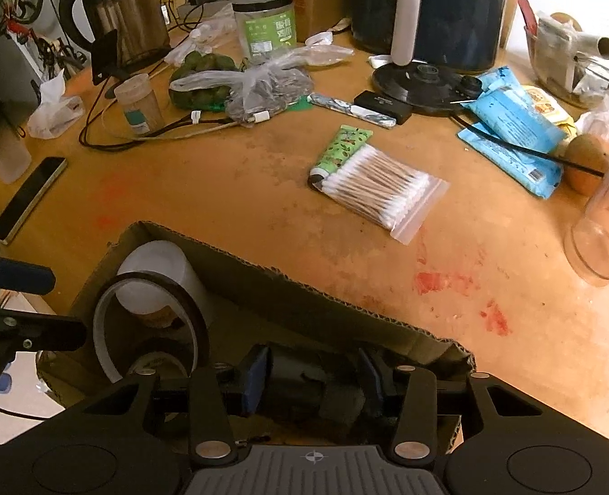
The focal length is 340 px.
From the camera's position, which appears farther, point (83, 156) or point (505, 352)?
point (83, 156)

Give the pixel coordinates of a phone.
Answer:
(30,198)

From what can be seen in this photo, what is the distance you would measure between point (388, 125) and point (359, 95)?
66 millimetres

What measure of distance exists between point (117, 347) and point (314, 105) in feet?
1.141

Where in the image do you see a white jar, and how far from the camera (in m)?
(154, 259), 0.200 m

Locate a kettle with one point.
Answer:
(113, 15)

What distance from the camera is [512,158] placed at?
31.4 centimetres

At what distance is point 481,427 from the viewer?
0.196 feet

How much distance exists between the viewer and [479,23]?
380mm

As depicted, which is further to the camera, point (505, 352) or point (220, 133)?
point (220, 133)

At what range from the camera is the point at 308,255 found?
27.7cm

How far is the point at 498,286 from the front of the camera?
0.807 ft

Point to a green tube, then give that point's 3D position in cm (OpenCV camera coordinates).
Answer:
(342, 151), at (3.6, -9.4, 32.0)

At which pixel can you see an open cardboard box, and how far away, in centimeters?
(293, 286), 17.8 centimeters

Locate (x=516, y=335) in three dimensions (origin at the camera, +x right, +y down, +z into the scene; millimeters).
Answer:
(165, 65, 220)

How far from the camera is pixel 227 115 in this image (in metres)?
0.403

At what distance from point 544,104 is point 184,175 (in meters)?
0.455

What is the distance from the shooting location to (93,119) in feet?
1.515

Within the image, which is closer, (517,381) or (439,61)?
(517,381)

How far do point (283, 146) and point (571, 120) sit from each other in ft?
1.188

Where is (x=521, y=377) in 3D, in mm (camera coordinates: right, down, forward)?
(161, 94, 201)

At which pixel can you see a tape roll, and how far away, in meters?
(104,309), 0.183 meters

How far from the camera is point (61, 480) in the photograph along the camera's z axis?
37 mm
